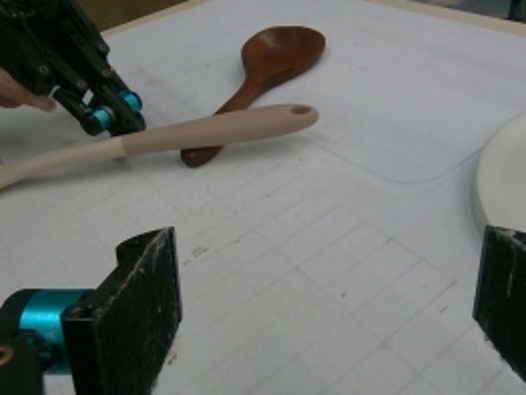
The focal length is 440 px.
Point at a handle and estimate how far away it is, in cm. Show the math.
Position in the image: (264, 123)
Edges: (8, 167), (319, 113)
Size in the image = √((319 − 8)² + (167 − 113)²) = 316 px
Real size ≈ 22.3 cm
Distance = focal length × real size / size in the image = 440 × 22.3 / 316 = 31.1 cm
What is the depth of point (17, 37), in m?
0.259
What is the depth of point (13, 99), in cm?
28.9
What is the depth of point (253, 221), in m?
0.251
